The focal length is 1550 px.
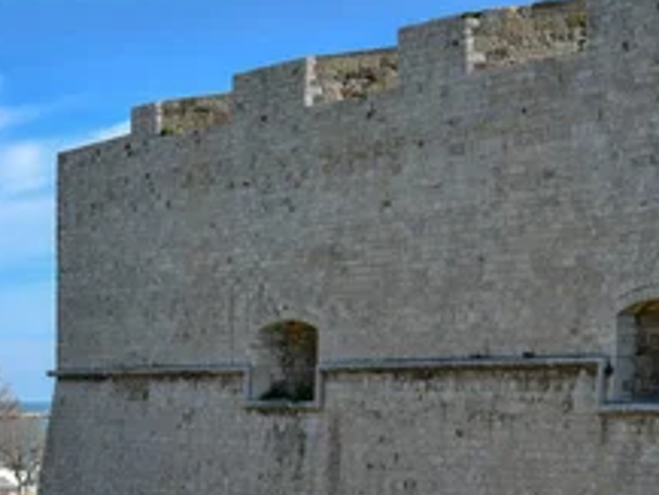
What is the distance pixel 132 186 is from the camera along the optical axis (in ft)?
60.4

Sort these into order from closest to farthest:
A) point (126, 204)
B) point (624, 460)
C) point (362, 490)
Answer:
point (624, 460), point (362, 490), point (126, 204)

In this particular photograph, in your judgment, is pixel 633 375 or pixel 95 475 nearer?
pixel 633 375

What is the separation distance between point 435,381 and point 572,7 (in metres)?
3.47

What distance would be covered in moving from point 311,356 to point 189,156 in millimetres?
2840

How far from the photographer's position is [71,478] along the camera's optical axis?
748 inches

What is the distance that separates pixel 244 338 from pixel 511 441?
4.18 meters

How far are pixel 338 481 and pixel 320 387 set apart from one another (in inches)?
37.8

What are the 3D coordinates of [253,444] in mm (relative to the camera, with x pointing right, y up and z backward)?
(-790, -2051, -15957)

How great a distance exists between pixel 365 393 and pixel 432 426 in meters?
1.06

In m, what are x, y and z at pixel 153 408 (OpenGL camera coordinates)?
(-2.02, -1.85, -17.68)

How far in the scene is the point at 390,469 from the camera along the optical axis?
1418cm

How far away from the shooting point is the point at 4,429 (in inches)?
2783

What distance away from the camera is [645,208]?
1210cm

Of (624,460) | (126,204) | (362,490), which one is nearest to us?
(624,460)

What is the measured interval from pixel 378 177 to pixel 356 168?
0.34m

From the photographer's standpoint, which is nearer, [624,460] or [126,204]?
[624,460]

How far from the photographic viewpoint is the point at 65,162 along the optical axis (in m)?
19.6

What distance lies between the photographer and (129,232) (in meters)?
18.4

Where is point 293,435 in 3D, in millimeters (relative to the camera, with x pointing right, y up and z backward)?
(-367, -1891, -15433)

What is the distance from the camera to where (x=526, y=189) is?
13.2 m

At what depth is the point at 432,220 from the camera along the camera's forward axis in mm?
14096

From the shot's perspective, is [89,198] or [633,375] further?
[89,198]
